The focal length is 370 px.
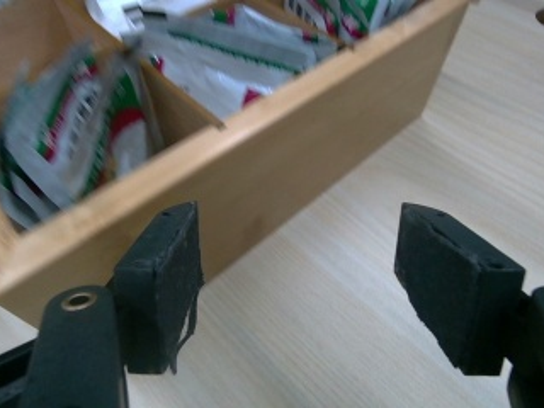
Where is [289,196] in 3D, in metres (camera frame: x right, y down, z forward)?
(0.008, -0.004, 0.174)

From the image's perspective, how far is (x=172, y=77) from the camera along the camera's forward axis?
0.162 meters

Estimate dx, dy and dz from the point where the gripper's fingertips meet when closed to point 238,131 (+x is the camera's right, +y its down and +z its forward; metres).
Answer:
(-0.018, -0.030, 0.011)

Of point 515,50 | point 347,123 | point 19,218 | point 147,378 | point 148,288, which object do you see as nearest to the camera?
point 148,288

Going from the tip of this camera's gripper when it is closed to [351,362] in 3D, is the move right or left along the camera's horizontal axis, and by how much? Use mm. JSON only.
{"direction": "right", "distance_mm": 25}

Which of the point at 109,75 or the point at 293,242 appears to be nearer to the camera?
the point at 109,75

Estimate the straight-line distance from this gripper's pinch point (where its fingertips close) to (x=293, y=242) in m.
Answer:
0.072

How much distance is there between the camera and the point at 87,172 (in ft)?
0.444

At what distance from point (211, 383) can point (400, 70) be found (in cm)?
16.2

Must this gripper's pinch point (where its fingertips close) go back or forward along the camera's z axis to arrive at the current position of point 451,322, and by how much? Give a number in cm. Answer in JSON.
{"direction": "back", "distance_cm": 3.8}

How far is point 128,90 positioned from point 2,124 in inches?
2.41

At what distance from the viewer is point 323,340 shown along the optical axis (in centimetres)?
15.5

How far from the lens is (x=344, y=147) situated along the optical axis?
0.184m

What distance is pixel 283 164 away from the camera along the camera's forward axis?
5.90 inches

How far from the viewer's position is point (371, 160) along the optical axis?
0.217 meters

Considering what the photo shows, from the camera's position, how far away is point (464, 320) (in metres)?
0.071

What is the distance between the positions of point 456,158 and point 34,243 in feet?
0.702

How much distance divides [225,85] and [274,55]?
24 millimetres

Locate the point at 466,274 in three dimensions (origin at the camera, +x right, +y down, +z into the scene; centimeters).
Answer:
(3.7, 1.3, 7.0)

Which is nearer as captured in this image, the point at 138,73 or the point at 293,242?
the point at 138,73

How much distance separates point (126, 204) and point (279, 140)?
60 mm

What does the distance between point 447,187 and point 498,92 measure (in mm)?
105

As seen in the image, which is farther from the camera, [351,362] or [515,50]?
[515,50]

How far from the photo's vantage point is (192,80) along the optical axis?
0.159 meters

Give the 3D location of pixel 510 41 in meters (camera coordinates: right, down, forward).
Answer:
(0.193, -0.131, 0.299)

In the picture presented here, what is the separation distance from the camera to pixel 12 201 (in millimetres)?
97

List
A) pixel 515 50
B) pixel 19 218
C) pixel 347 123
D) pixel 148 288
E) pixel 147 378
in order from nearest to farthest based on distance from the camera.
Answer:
pixel 148 288
pixel 19 218
pixel 147 378
pixel 347 123
pixel 515 50
